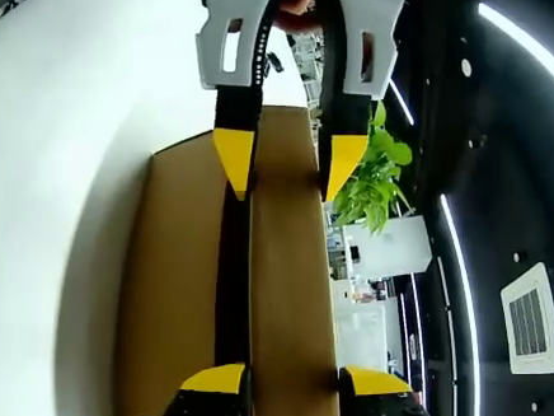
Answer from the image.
How much deeper does the green leafy plant located at column 374, row 186 sit in the image than pixel column 295, row 274, in inches? -> 20.5 inches.
Pixel column 151, row 367 and pixel column 442, row 401: which of them is farther from the lens? -> Pixel column 442, row 401.
Quick one: depth of pixel column 395, row 302, in inches? -> 209.1 inches.
Pixel column 136, row 414 or pixel column 75, row 218: which one is nearer the camera? -> Pixel column 136, row 414.
please estimate depth for pixel column 173, row 299
(Unit: inches) -> 6.0 inches.
